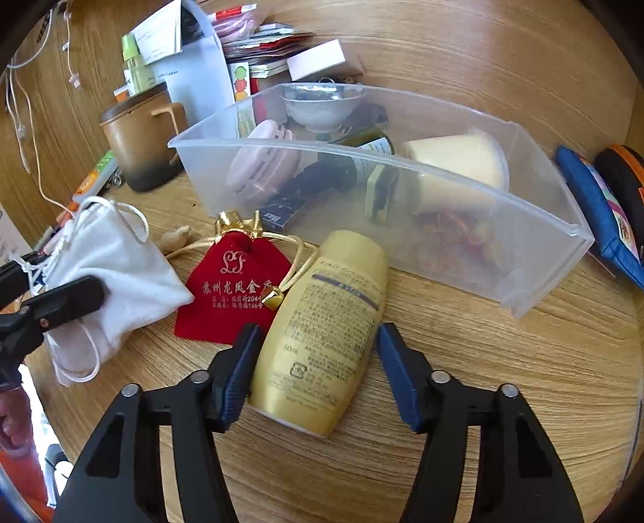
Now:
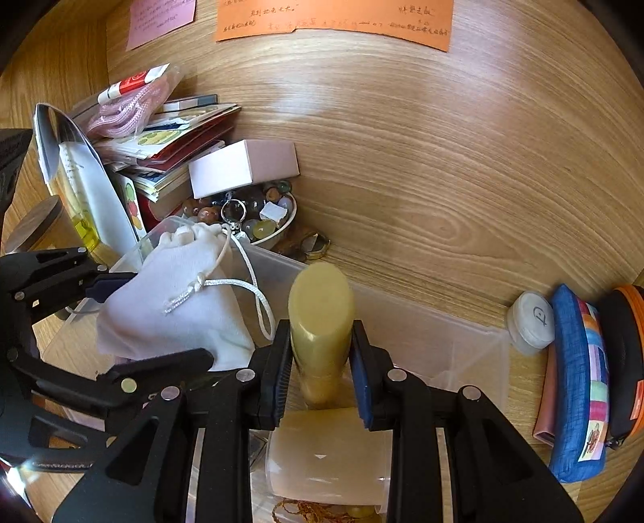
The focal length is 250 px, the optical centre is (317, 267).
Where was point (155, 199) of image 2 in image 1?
[265, 76]
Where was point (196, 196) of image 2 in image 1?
[294, 79]
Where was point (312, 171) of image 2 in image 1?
[372, 71]
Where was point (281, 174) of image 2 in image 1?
[354, 67]
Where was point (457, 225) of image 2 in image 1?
[474, 100]
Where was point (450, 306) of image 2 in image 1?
hidden
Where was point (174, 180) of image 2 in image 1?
[277, 67]
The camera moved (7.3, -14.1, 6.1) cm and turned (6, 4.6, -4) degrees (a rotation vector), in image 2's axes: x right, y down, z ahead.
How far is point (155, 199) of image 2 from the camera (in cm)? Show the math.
Match in image 1: (265, 76)
Lens distortion: too large to triangulate
Estimated depth ≈ 17.2 cm
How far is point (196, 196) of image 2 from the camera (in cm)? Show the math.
Match in image 1: (294, 79)
Lens distortion: too large to triangulate
Estimated depth ≈ 19.4 cm
